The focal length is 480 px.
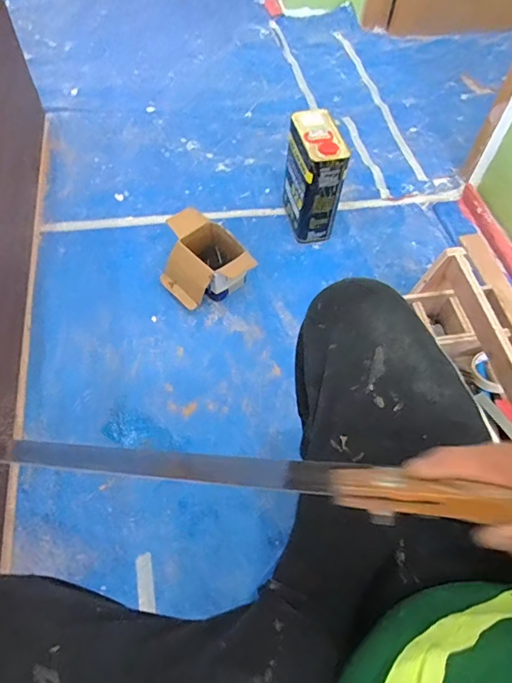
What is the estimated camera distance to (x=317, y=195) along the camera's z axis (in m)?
1.019

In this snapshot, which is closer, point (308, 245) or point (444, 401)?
point (444, 401)

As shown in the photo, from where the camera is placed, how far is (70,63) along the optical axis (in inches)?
57.91

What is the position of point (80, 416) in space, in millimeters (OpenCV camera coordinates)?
(-327, 140, 886)

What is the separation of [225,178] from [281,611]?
1062mm

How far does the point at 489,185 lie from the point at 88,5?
1458mm

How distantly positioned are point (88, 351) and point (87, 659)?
0.680m

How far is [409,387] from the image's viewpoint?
46.3 cm

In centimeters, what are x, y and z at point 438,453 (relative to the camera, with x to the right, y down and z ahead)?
(11.0, 6.8, 28.8)

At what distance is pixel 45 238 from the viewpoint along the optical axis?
1.107 meters

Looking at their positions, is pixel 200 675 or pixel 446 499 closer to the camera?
pixel 446 499

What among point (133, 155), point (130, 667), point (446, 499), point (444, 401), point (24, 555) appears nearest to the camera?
point (446, 499)

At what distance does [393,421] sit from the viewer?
45.4 cm

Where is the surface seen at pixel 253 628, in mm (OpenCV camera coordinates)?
(-2, 232, 385)

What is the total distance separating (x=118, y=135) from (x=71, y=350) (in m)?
0.676

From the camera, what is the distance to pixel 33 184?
1.135 metres

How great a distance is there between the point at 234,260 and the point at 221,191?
0.315 metres

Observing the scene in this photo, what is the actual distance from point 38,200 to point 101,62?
635 millimetres

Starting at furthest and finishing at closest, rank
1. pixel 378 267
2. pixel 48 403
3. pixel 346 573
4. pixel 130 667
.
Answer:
pixel 378 267, pixel 48 403, pixel 346 573, pixel 130 667

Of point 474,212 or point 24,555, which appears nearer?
point 24,555

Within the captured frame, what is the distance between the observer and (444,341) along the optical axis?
94.9cm

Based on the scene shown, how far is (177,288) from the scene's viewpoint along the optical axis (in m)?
1.018

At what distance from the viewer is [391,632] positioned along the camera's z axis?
1.303 ft
